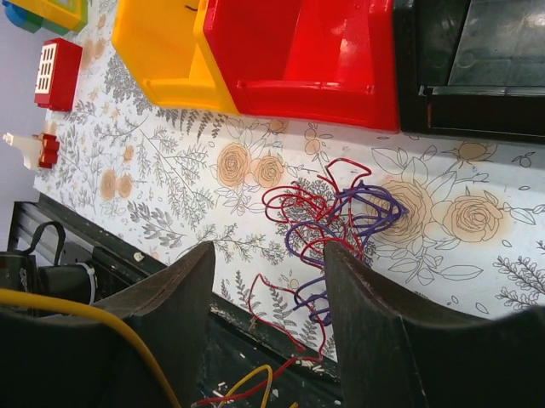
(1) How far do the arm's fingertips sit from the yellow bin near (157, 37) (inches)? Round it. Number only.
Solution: 10
